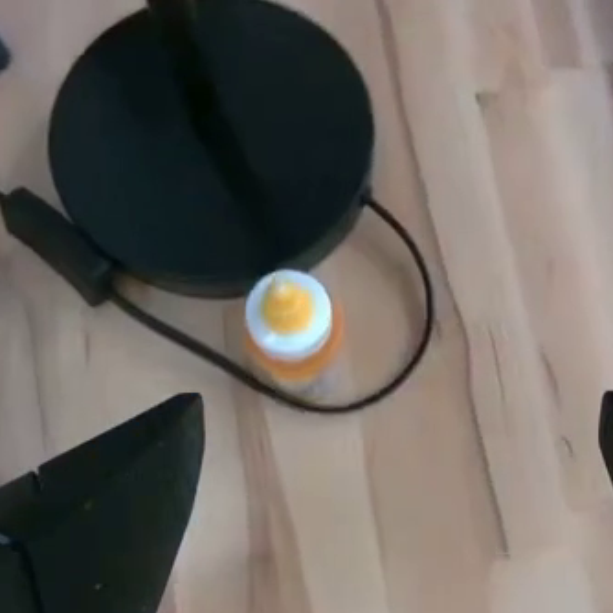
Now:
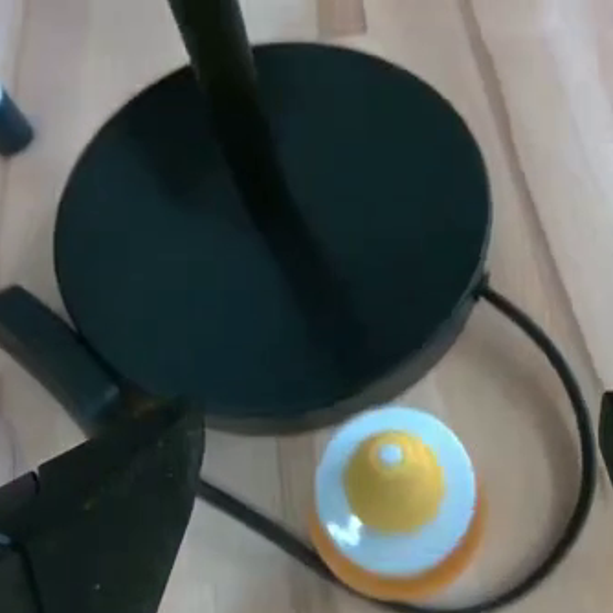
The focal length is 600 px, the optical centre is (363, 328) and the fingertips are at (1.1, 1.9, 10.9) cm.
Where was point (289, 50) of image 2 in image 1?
[223, 0]
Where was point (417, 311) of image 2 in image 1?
[319, 215]
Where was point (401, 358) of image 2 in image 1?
[306, 246]
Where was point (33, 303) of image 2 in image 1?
[39, 203]
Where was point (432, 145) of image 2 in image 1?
[331, 86]
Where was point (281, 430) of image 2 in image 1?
[225, 295]
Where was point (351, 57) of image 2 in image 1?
[268, 8]
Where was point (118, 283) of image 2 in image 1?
[102, 188]
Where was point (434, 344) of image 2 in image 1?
[330, 235]
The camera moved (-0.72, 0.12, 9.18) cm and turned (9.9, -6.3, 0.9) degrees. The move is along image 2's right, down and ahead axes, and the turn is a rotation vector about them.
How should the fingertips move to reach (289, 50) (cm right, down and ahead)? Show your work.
In image 1: (223, 0)
Lens distortion: small
With the camera's turn undone = (223, 0) rotated by (-9.9, 6.3, -0.9) degrees = (295, 130)
Shift in y = 130 - 50 = 80 px
Pixels from centre = 130 - 328 = -198 px
Depth = (focal length · move down - pixels from centre · move ahead) / shift = (600 · 0.12 - (-198) · 9.18) / 80 = (72 - (-1817.64)) / 80 = 1889.64 / 80 = 23.6 cm
Right of the camera = (x - centre x) · depth / focal length = (289 - 363) · 23.6 / 600 = -2.9 cm
Down from the camera = (y - centre y) · depth / focal length = (50 - 328) · 23.6 / 600 = -10.9 cm
From the fingertips = (right, down, depth) - fingertips = (-2.9, -10.9, 23.6) - (1.1, 1.9, 10.9) = (-4.0, -12.8, 12.7) cm
Is that point where the fingertips would close? no
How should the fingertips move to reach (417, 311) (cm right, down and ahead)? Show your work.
In image 1: (319, 215)
Lens distortion: small
With the camera's turn undone = (319, 215) rotated by (-9.9, 6.3, -0.9) degrees = (384, 320)
Shift in x = 384 - 417 = -33 px
Pixels from centre = 384 - 363 = 21 px
Depth = (focal length · move right - pixels from centre · move ahead) / shift = (600 · (-0.72) - 21 · 9.18) / (-33) = (-432 - 192.78) / (-33) = -624.78 / (-33) = 18.9 cm
Right of the camera = (x - centre x) · depth / focal length = (417 - 363) · 18.9 / 600 = 1.7 cm
Down from the camera = (y - centre y) · depth / focal length = (311 - 328) · 18.9 / 600 = -0.5 cm
From the fingertips = (right, down, depth) - fingertips = (1.7, -0.5, 18.9) - (1.1, 1.9, 10.9) = (0.6, -2.4, 8.0) cm
Is that point where the fingertips would close? no
